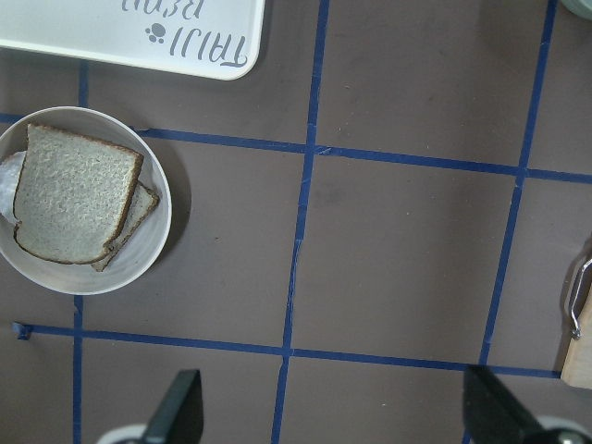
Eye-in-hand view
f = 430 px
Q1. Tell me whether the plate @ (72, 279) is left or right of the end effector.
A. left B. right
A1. A. left

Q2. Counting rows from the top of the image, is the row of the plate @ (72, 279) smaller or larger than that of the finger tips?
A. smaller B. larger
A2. A. smaller

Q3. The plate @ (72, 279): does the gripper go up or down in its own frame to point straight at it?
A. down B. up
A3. A. down

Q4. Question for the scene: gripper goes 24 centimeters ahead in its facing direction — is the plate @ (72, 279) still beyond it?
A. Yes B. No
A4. A. Yes

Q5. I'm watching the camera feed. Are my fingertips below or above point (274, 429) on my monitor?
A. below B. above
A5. B. above

